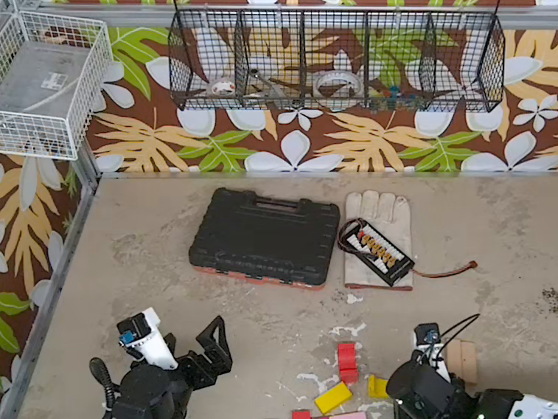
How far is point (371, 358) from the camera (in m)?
0.953
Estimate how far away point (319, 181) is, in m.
1.226
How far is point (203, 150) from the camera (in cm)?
122.8
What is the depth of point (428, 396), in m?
0.647
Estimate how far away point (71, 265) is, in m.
1.098
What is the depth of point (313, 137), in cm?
118.9
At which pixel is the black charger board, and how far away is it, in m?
(360, 238), 1.068 m
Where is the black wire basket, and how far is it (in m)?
(399, 50), 0.985 m
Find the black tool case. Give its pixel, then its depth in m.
(294, 241), 1.062 m
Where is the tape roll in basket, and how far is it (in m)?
(334, 82), 1.001 m
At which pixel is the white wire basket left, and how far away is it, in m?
(33, 92), 0.864 m
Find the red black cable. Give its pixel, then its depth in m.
(473, 265), 1.067 m
